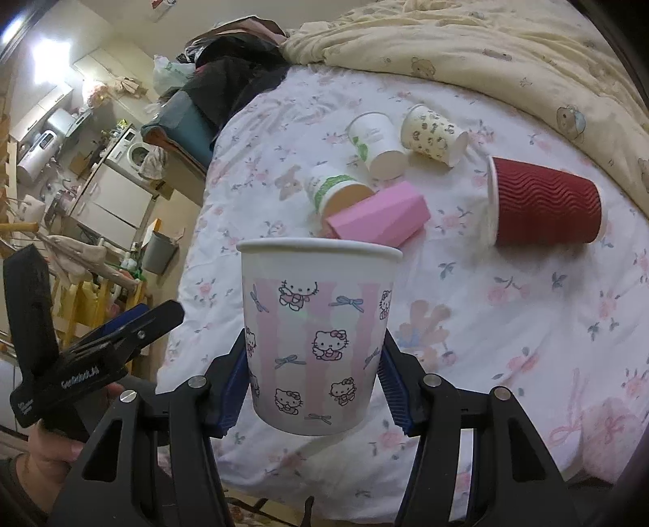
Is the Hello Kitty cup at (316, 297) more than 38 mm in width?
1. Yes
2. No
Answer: 1.
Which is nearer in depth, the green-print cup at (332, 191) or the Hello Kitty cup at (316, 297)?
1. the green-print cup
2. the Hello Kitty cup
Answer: 2.
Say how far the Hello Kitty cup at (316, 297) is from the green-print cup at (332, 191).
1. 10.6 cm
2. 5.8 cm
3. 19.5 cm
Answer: 3.
